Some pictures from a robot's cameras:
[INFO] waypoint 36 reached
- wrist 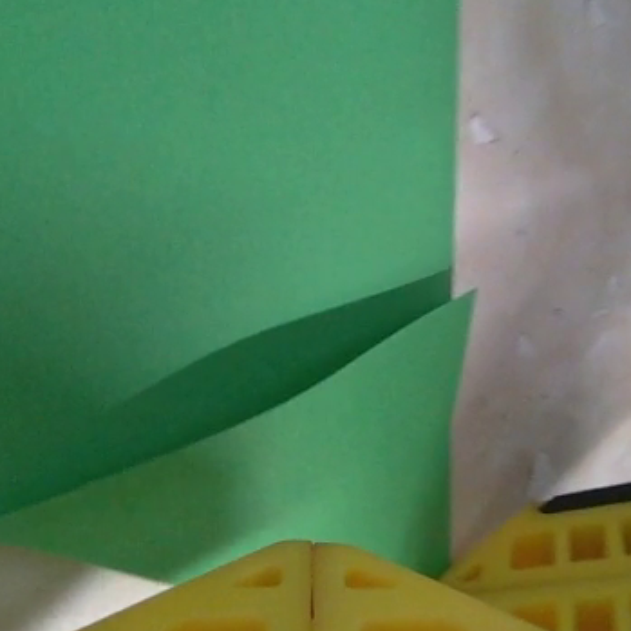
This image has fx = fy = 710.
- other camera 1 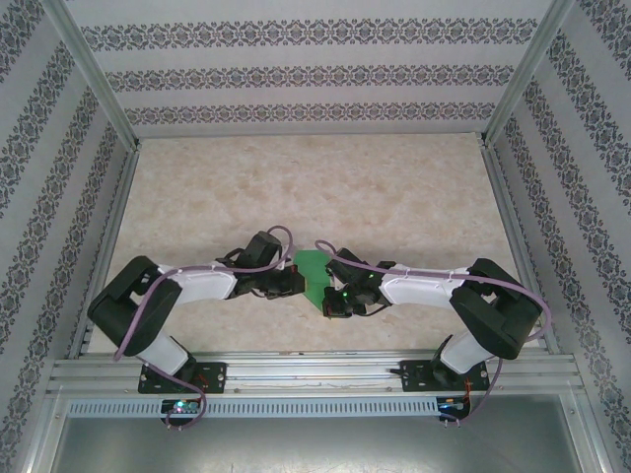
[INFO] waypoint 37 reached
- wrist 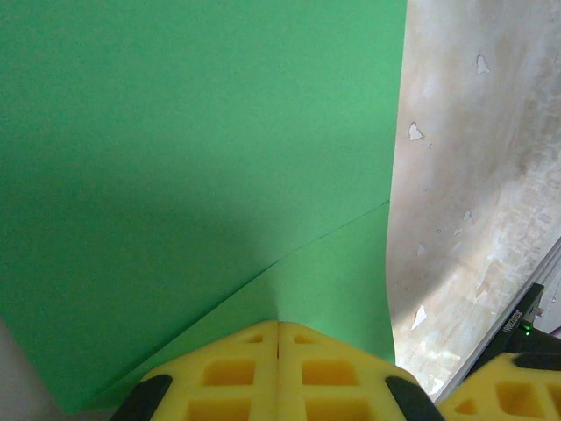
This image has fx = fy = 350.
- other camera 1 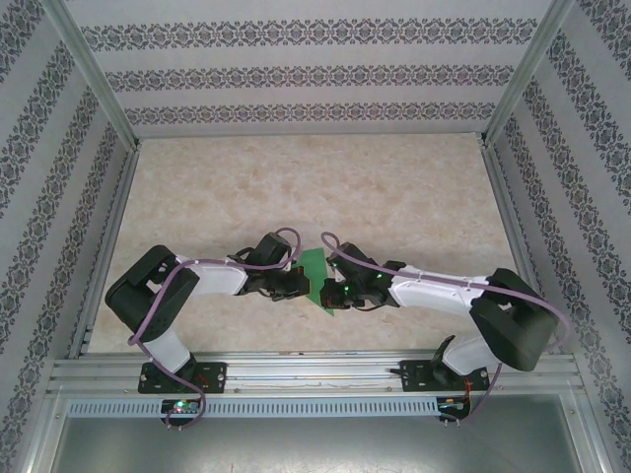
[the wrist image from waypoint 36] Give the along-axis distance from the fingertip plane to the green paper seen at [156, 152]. 0.022 m.
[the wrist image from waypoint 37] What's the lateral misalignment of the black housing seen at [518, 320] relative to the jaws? About 0.246 m right.
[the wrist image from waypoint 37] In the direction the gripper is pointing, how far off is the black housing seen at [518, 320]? 0.197 m or so.
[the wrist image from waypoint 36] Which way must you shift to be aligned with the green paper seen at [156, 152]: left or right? I'm going with left.
